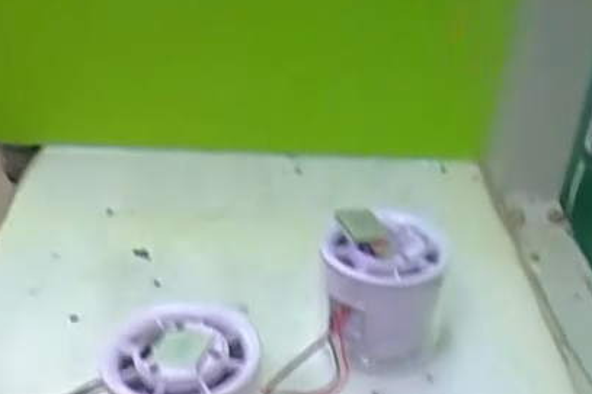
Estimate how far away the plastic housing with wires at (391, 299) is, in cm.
37.2
